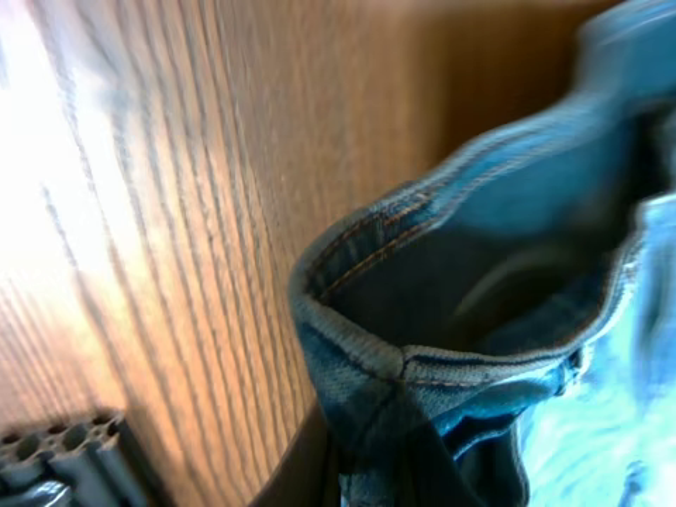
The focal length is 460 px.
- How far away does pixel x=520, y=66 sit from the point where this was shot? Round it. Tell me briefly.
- The camera's distance to pixel x=520, y=66 comes out to 17 centimetres.
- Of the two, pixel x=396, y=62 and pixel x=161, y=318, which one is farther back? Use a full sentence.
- In terms of distance to the camera, between pixel x=396, y=62 and pixel x=161, y=318 the larger belongs to pixel x=161, y=318.
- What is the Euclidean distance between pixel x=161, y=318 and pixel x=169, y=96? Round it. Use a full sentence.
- The direct distance between pixel x=161, y=318 and pixel x=169, y=96 works out to 10 centimetres.
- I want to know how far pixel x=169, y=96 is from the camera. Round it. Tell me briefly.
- In camera coordinates, pixel x=169, y=96 has a depth of 16 centimetres.
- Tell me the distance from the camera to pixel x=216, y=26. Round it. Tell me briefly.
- Measured from the camera, pixel x=216, y=26 is 15 centimetres away.
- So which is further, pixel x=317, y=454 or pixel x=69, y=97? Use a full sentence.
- Of the pair pixel x=317, y=454 and pixel x=69, y=97, the one farther out is pixel x=69, y=97.
